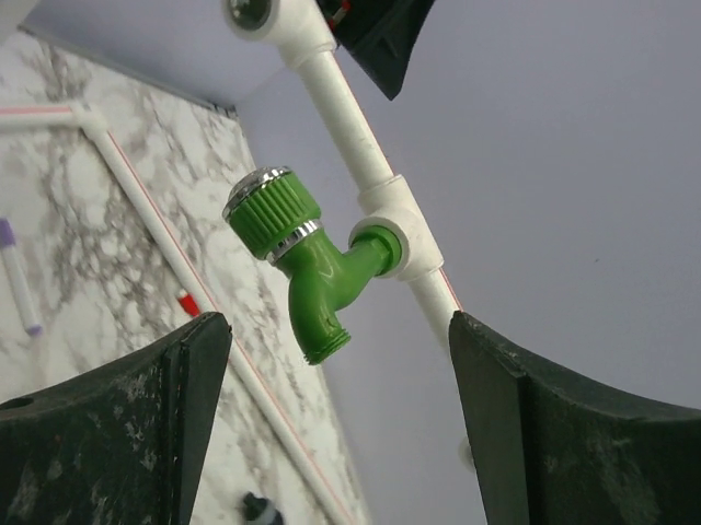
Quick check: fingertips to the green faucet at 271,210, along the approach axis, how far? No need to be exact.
Roughly 2 in.
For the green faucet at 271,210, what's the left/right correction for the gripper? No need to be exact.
1 in to the left, roughly.
